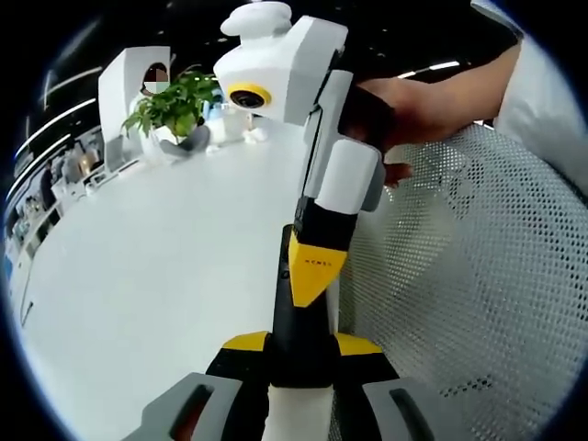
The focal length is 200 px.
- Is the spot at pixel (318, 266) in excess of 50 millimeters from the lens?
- yep
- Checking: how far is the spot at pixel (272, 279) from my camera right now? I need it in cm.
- around 16 centimeters
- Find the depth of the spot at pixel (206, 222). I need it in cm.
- around 23 centimeters
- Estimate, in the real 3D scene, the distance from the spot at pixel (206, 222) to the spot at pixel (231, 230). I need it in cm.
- around 4 centimeters
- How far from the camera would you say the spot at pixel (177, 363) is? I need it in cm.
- around 10 centimeters
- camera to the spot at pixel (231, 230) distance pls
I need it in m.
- around 0.21 meters
